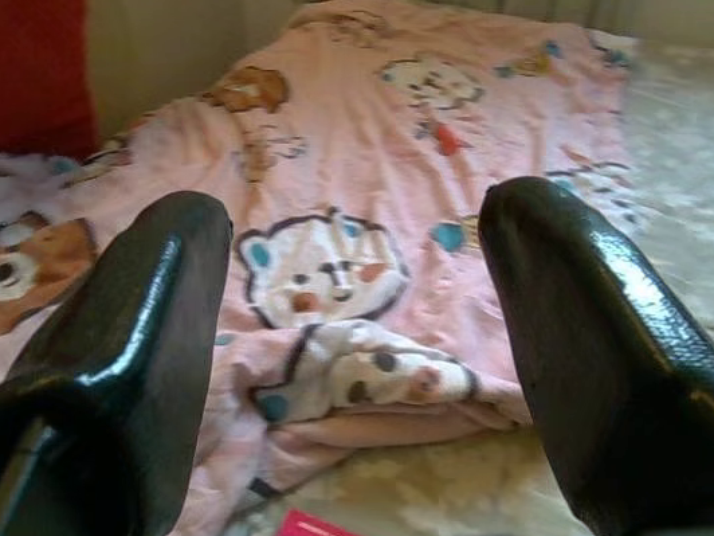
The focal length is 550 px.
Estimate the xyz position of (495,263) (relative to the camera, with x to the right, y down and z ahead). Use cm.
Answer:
(2.4, -0.1, 9.5)

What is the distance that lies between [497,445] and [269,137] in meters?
0.511

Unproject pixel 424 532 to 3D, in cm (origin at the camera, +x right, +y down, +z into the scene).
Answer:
(5.1, 19.9, 40.1)

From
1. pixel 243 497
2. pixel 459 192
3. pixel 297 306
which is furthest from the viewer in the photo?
pixel 459 192

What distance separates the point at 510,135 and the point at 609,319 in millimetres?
821

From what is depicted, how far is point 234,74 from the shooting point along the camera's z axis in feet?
3.156

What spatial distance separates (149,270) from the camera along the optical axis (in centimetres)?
6.6

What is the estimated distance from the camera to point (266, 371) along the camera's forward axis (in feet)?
1.327

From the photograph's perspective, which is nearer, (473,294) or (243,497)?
(243,497)

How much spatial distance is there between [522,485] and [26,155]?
0.774 m

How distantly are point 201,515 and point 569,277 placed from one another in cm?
36.4

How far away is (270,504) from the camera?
408mm

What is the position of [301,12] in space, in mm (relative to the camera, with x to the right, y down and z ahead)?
(-119, -541, 1156)

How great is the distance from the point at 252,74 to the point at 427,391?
2.381 feet

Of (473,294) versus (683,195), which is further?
(683,195)

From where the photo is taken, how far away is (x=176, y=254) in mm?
70

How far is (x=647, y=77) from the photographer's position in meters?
1.034

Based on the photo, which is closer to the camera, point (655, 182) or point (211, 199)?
point (211, 199)

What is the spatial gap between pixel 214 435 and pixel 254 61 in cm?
80.3

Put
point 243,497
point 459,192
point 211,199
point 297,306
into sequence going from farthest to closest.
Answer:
1. point 459,192
2. point 297,306
3. point 243,497
4. point 211,199

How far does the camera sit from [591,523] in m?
0.071

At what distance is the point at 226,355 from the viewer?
1.299ft

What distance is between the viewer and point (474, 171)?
2.446 ft
